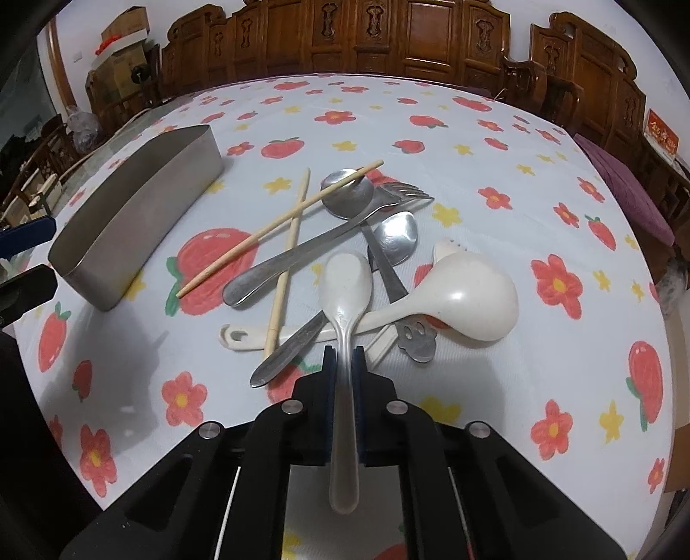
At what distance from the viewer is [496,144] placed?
0.888 ft

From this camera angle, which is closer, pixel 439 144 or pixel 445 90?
pixel 439 144

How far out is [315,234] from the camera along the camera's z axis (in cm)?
18.6

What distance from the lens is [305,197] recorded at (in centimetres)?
21.2

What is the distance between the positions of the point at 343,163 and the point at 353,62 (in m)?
1.12

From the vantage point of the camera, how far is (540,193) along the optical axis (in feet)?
0.70

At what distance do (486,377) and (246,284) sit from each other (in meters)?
0.15

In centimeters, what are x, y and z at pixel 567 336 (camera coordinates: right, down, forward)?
(15.3, 3.1, 13.2)

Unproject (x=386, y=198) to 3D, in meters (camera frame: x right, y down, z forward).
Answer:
(0.031, -0.065, 0.179)

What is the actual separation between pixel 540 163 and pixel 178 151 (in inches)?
18.49

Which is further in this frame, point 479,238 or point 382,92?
point 382,92

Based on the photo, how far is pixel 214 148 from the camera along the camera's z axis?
0.22m

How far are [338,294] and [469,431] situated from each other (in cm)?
9.5

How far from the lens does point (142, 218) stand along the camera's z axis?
167 millimetres

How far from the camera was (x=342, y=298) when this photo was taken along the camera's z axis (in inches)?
5.48

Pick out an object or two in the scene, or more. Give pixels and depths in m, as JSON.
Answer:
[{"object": "white plastic spoon", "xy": [347, 289], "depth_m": 0.142}, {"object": "white ladle", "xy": [470, 297], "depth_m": 0.119}, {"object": "metal fork", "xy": [297, 253], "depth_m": 0.167}]

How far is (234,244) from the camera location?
0.613 ft

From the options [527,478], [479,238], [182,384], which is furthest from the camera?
[479,238]
